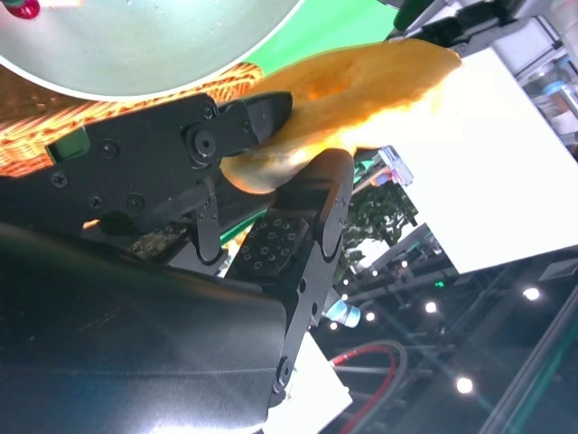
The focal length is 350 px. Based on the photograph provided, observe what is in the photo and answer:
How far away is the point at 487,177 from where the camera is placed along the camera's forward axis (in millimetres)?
2041

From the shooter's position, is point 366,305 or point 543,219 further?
point 366,305

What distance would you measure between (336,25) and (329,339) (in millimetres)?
5294

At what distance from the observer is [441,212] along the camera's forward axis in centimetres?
240.7

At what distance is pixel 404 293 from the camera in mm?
5310

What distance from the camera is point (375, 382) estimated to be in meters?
4.314

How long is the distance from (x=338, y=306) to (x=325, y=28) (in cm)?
87.4

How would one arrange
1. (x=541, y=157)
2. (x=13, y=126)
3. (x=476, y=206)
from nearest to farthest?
(x=13, y=126) → (x=541, y=157) → (x=476, y=206)

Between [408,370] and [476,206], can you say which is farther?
[408,370]

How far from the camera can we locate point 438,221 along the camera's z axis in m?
2.461

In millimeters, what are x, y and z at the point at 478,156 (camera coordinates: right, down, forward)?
(1072, -345, 2025)

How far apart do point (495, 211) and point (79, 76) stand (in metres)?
2.332

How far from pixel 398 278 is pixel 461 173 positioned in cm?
341.9

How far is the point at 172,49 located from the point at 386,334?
207.38 inches

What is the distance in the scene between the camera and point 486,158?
1.993 m

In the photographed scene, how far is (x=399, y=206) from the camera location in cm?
413.1

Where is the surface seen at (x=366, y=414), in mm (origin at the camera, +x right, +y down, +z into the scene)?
(810, 2212, 3882)

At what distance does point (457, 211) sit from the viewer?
7.566ft

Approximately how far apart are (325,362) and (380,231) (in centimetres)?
256.0

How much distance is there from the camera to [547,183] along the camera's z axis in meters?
1.816

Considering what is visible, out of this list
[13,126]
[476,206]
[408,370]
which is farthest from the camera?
[408,370]

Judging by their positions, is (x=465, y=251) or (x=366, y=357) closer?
(x=465, y=251)

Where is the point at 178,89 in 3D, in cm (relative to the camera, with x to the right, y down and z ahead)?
(-8.0, -8.9, 24.3)
